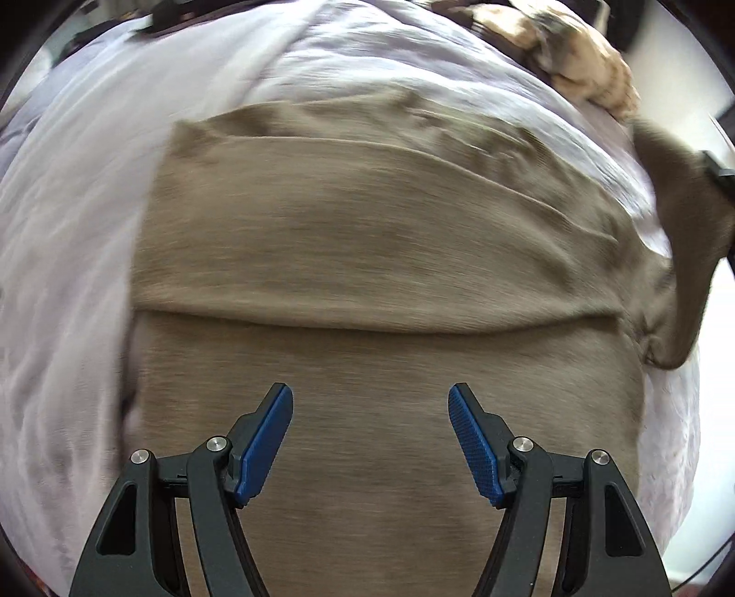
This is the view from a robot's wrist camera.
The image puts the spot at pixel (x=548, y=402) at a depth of 6.1 inches.
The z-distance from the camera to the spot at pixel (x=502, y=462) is 2.5 inches.
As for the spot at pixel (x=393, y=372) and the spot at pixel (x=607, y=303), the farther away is the spot at pixel (x=607, y=303).
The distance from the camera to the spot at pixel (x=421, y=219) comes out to 6.6 inches.
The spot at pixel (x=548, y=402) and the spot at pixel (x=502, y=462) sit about 4.9 inches from each other.
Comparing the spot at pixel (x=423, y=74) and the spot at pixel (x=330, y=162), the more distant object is the spot at pixel (x=423, y=74).
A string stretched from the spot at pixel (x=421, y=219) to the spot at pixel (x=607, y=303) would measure 7.5 inches.
